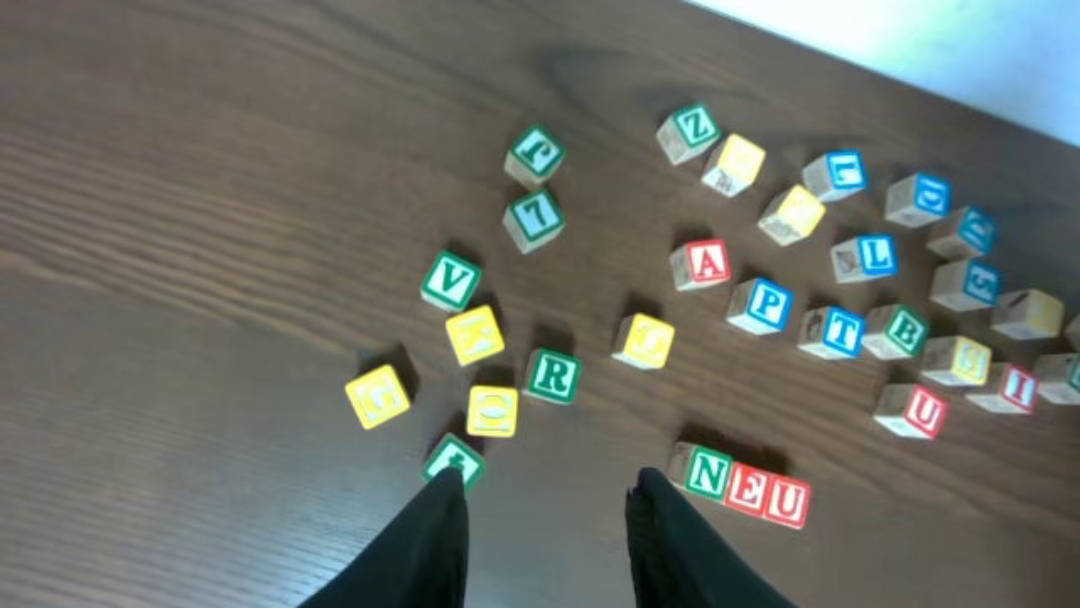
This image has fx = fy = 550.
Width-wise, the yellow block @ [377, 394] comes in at 30 millimetres.
